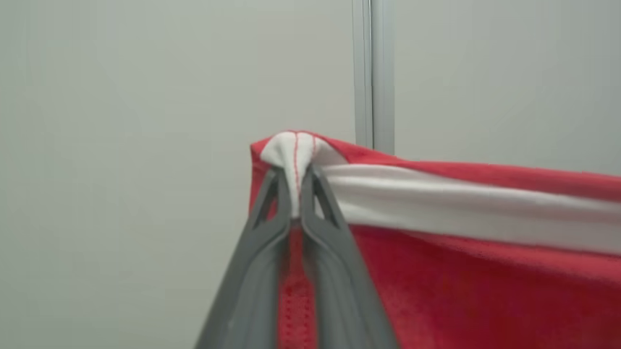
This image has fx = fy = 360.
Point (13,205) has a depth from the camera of 21 in.
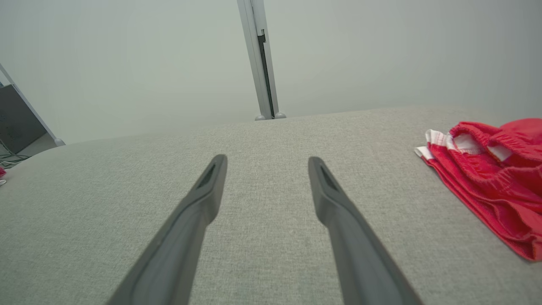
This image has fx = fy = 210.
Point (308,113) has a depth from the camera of 27 in.
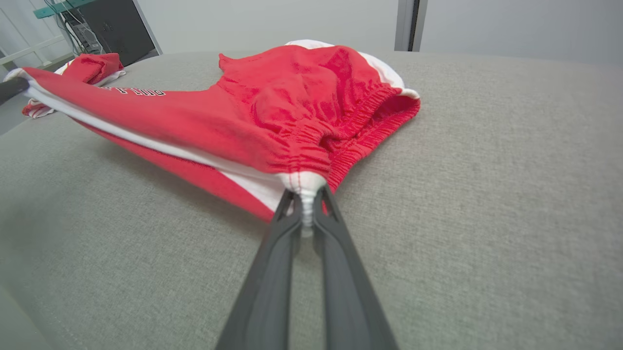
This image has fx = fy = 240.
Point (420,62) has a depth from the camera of 12 in.
